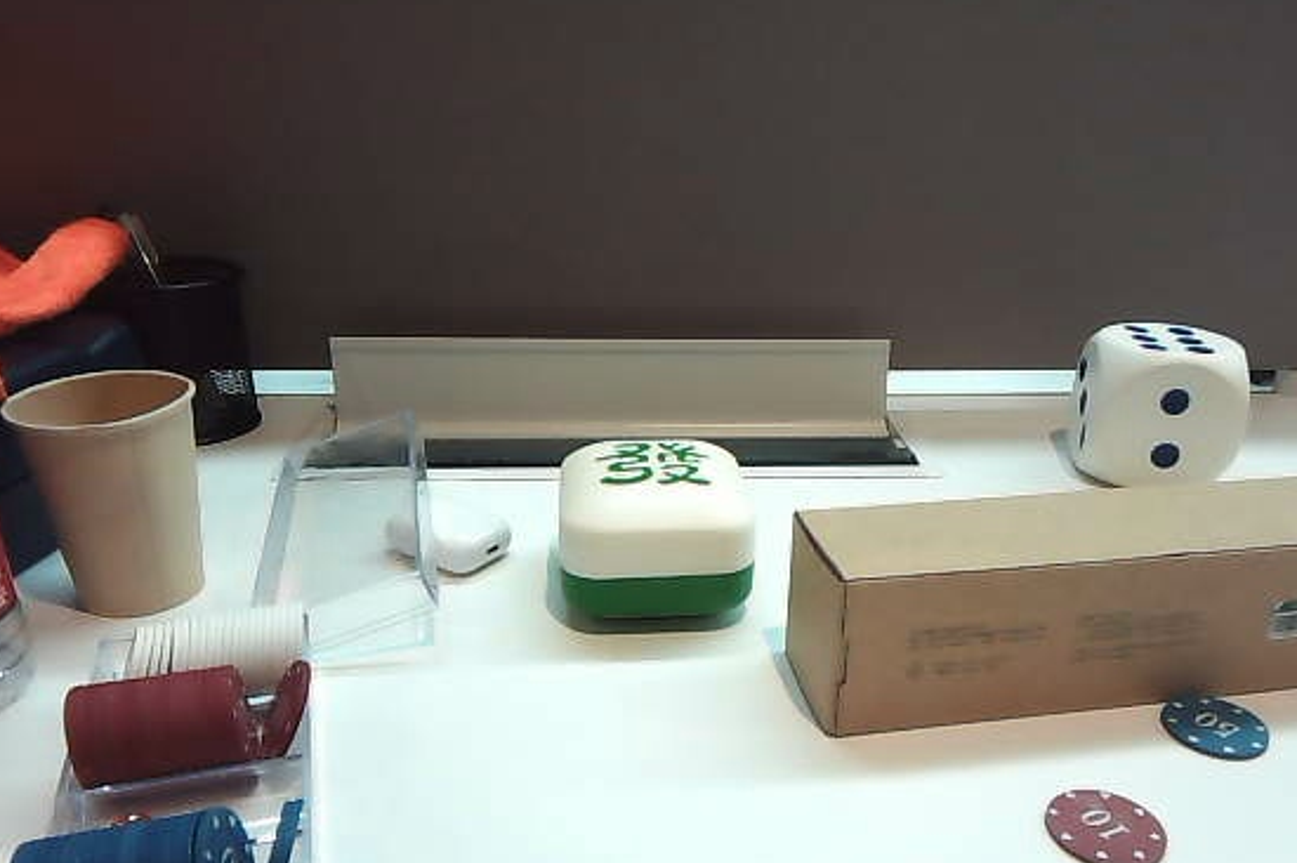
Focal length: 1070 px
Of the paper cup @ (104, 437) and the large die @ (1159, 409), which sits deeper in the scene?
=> The large die, it's more distant.
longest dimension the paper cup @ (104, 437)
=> About 11 cm, I think.
